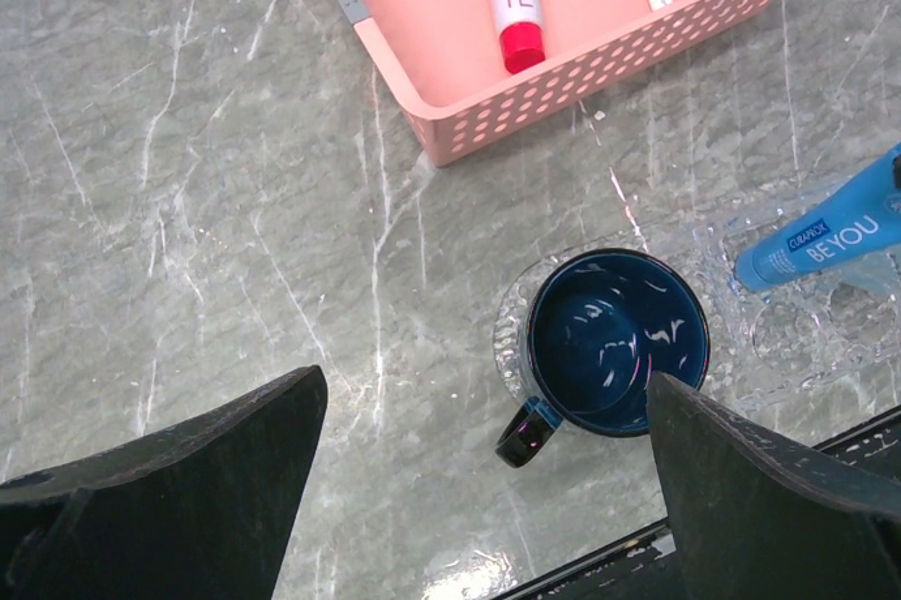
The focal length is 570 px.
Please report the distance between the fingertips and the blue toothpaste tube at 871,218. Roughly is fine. ~8 inches.
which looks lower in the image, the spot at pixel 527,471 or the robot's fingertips The spot at pixel 527,471.
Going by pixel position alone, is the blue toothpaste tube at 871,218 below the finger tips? No.
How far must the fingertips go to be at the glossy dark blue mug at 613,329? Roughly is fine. ~8 inches.
